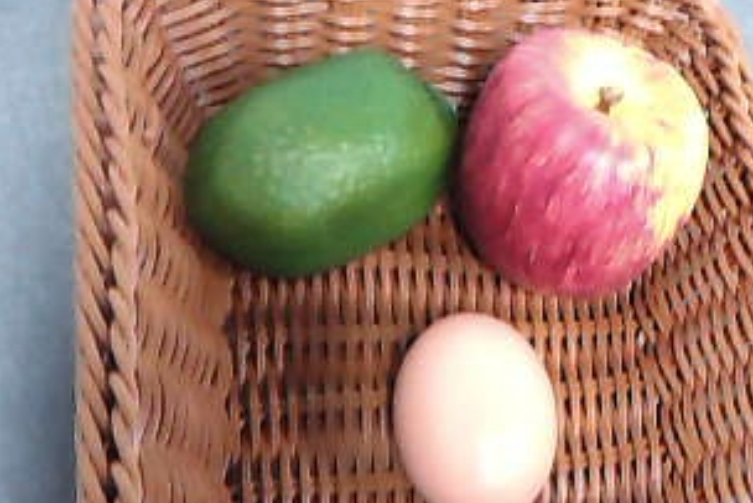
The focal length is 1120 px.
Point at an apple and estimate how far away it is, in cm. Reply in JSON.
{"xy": [585, 144], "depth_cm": 30.0}
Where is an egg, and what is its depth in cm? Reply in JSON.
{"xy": [474, 397], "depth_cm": 29.2}
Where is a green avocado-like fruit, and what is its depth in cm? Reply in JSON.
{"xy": [325, 162], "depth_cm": 29.6}
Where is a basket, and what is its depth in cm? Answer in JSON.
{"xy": [234, 387], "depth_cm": 31.4}
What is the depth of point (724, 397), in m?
0.33
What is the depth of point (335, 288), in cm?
33.8
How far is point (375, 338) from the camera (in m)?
0.33
